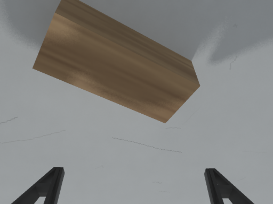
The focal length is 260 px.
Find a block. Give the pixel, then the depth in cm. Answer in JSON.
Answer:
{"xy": [115, 62], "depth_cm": 11.7}

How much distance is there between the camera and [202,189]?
0.233 metres

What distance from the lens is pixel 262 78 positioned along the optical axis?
0.155m

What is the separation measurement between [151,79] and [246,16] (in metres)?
0.057

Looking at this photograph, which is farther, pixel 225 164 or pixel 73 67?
pixel 225 164

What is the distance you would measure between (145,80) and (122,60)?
0.051 feet

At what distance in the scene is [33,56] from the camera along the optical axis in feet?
0.460

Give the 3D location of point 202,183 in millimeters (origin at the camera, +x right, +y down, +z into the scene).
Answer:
(57, 71, 227)

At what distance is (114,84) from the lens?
126mm

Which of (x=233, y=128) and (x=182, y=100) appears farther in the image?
(x=233, y=128)

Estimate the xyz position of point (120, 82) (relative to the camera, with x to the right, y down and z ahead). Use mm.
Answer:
(-7, -9, 125)

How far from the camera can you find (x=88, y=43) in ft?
0.365

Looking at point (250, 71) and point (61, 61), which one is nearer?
point (61, 61)

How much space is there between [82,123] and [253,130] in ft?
0.385

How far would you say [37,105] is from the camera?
6.42 inches

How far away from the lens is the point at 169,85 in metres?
0.127

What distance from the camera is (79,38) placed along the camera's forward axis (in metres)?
0.109

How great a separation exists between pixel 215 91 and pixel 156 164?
7.9cm
